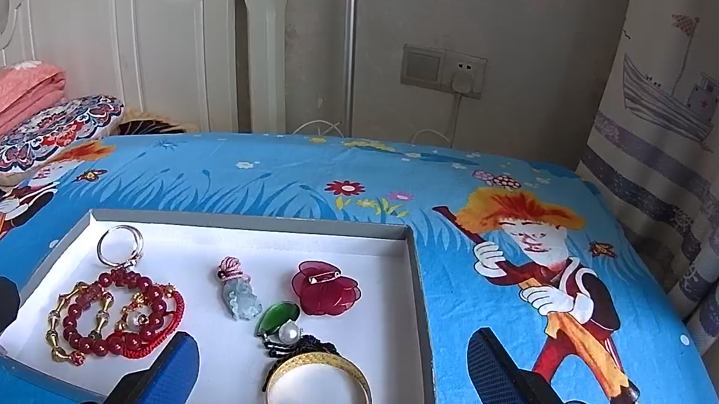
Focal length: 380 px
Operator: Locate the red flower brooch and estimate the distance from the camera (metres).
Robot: (326, 287), 0.241 m
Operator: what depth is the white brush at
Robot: This photo doesn't show any white brush.
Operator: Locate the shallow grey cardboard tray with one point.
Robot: (421, 297)
